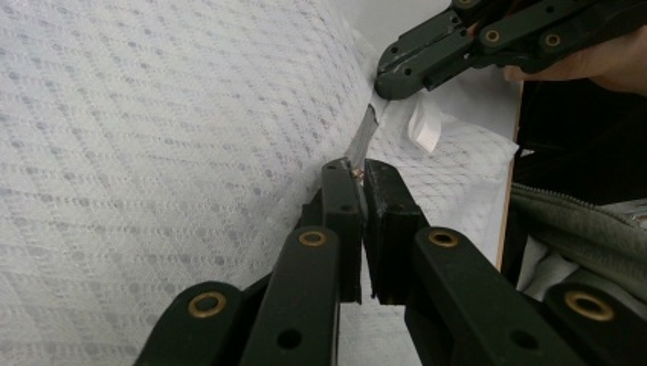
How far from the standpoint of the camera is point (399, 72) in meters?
0.139

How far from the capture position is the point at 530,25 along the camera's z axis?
12.7 cm

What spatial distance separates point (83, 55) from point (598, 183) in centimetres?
40.3

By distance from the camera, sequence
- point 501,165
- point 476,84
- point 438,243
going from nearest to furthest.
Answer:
point 438,243 < point 501,165 < point 476,84

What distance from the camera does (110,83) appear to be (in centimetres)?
9.7

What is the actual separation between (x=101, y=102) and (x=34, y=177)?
26 mm

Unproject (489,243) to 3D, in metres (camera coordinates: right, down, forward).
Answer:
(0.087, 0.032, 0.174)

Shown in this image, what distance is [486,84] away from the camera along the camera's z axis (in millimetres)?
213

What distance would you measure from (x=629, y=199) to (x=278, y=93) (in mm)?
360

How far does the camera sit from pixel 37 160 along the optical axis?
8.3 centimetres

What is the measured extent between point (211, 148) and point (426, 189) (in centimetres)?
8.4

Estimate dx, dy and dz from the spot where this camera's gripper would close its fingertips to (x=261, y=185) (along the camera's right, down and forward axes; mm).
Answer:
(-31, -1, 1)

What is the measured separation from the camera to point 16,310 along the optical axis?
0.242 feet

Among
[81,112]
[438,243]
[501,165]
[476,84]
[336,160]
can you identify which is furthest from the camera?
[476,84]

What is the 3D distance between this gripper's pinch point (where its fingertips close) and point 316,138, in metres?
0.030

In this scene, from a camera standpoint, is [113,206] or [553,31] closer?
[113,206]

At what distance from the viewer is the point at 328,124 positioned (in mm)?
135

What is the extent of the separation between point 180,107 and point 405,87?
0.302ft

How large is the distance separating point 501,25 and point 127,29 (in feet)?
0.447

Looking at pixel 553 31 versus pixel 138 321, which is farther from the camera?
pixel 553 31

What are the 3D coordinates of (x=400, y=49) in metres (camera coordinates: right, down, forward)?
(0.032, -0.056, 0.138)

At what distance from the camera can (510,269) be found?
27.5 cm

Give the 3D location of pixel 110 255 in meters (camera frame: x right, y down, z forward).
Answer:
(-0.055, 0.019, 0.086)

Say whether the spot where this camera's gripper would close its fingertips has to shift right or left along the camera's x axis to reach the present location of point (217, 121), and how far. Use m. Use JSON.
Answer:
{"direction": "left", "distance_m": 0.045}

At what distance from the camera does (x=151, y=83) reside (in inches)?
4.05

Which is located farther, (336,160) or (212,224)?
(336,160)

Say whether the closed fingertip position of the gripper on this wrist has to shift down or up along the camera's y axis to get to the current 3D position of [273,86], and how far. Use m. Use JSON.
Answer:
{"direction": "up", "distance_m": 0.039}
